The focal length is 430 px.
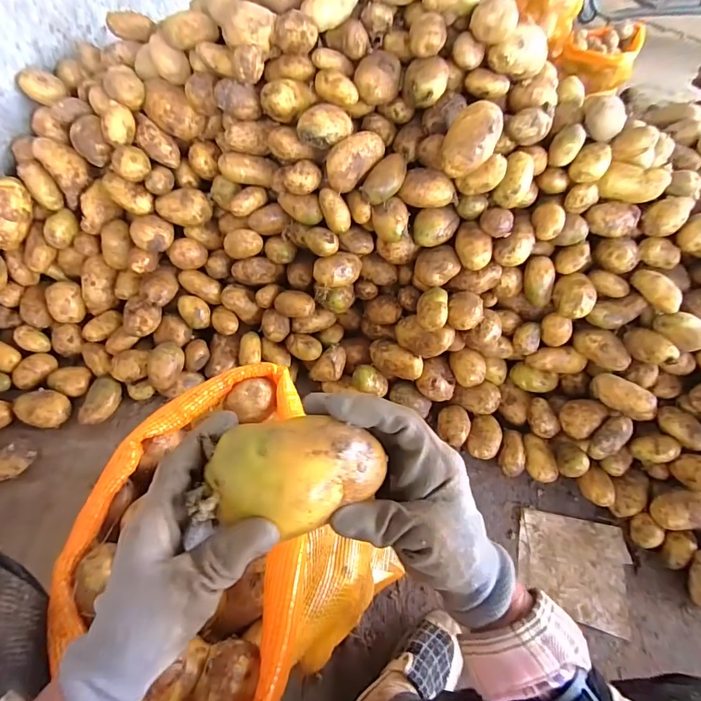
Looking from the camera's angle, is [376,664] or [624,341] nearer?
[376,664]

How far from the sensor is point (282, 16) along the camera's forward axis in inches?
27.95

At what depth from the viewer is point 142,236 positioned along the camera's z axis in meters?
0.791

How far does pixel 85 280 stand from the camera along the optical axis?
87.7 centimetres

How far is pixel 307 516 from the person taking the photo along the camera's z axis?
0.839 ft

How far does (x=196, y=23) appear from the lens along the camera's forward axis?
73.7 centimetres

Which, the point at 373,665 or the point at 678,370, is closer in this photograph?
the point at 373,665

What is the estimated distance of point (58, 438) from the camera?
790 mm

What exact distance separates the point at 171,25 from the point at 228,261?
40.9 cm

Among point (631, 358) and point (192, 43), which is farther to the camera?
point (631, 358)

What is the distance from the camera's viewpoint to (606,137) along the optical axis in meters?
0.770

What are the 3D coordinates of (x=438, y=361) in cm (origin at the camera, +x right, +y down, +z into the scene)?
(16.9, 2.2, 86.4)

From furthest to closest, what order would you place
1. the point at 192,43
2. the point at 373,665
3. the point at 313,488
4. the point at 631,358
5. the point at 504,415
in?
the point at 504,415 → the point at 631,358 → the point at 192,43 → the point at 373,665 → the point at 313,488

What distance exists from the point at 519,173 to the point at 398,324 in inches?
13.16

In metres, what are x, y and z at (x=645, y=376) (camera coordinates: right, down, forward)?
(0.538, 0.048, 0.830)

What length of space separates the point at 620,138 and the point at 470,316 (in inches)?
16.25

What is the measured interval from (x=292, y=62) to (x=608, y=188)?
60.2 cm

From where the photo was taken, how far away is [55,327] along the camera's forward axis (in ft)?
2.868

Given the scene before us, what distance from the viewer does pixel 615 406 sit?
31.80 inches

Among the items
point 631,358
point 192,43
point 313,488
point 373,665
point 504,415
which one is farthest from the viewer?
point 504,415

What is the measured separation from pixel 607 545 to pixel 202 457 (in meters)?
0.817

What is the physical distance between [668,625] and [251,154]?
108.6cm

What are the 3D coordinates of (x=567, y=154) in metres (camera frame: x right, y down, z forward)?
(0.374, -0.340, 0.780)
